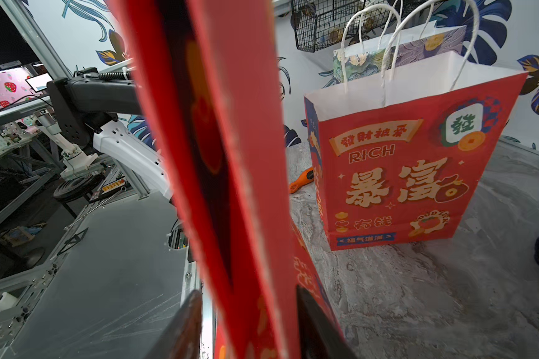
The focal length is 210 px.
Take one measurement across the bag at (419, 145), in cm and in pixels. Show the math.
Physical size: about 25.4 cm
Endpoints: (378, 74), (461, 216)
Size in pixels = sqrt((461 - 378)^2 + (216 - 74)^2) = 164 px
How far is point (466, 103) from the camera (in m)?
0.24
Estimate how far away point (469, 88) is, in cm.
22.7
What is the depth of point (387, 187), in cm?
31.9
